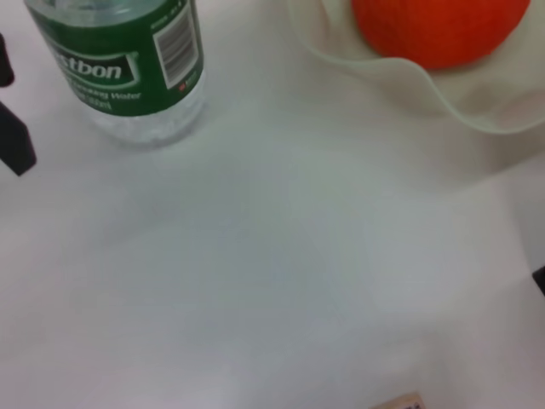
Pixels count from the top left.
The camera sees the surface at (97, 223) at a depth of 22.5 centimetres.
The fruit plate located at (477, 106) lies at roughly 25.5 centimetres from the camera.
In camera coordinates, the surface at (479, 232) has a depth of 23.0 centimetres.
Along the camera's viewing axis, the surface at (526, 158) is 24.6 centimetres out.
